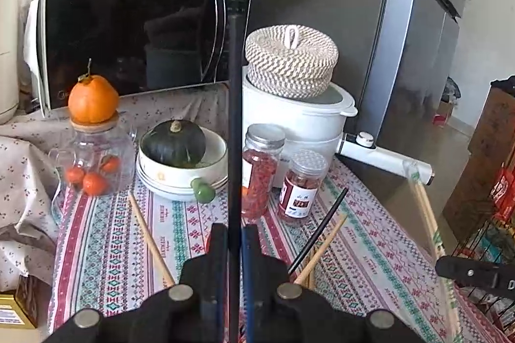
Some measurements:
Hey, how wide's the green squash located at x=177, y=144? approx. 10.5 centimeters
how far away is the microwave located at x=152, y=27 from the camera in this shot approx. 52.0 centimeters
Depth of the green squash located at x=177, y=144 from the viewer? approx. 47.4 centimeters
